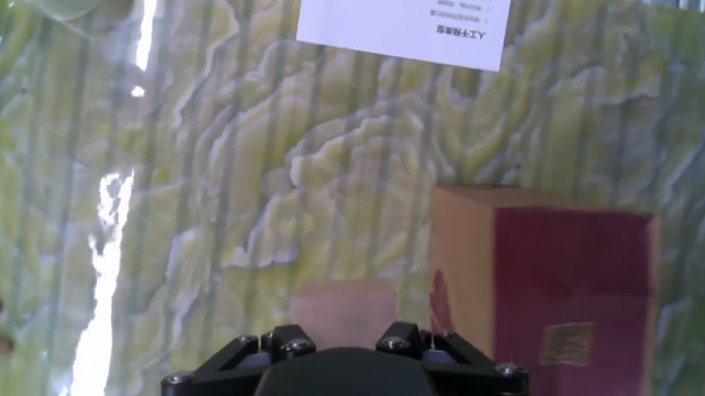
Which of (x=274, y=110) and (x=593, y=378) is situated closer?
(x=593, y=378)

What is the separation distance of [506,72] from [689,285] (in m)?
0.29

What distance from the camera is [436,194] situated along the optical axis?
472 mm

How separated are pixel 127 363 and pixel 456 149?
40.1 centimetres

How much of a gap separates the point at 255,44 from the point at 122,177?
0.620 ft

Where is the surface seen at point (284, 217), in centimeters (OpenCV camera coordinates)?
(-7.2, 2.4, 50.6)

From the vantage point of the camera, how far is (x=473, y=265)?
0.33 m

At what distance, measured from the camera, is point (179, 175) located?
1.655 feet

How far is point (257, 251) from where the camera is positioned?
50.7 cm

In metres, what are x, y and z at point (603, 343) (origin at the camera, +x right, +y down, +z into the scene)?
(0.147, 0.089, 0.298)

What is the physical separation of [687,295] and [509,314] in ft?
1.10

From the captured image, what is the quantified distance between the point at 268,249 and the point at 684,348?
1.449 feet

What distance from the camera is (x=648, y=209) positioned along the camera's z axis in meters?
0.51

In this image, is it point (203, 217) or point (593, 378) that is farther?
point (203, 217)

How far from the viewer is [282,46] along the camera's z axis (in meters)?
0.50

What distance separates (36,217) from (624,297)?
20.64 inches

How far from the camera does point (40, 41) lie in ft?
1.64

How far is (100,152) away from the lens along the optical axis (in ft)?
1.65

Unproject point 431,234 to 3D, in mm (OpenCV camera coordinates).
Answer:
(76, 42, 504)

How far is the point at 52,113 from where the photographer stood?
0.50 m
